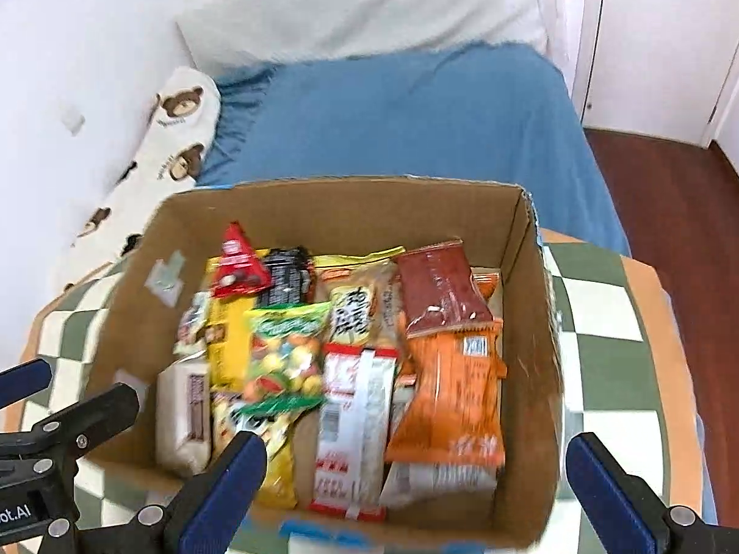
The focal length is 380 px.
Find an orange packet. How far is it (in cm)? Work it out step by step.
Location: (454, 391)
Opposite edges: (444, 463), (451, 331)
Span in the image = √((451 − 444)² + (463 − 331)²) = 132 px
Physical span ≈ 9.3 cm
Distance = focal length × physical span / span in the image = 380 × 9.3 / 132 = 26.8 cm
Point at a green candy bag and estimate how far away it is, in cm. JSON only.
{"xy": [287, 360], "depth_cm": 27.3}
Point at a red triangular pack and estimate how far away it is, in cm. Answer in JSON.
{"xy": [241, 272], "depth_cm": 29.1}
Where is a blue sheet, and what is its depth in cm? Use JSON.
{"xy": [418, 116], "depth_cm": 98.4}
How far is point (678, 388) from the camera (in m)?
0.29
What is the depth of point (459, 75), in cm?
105.7
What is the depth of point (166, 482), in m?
0.23
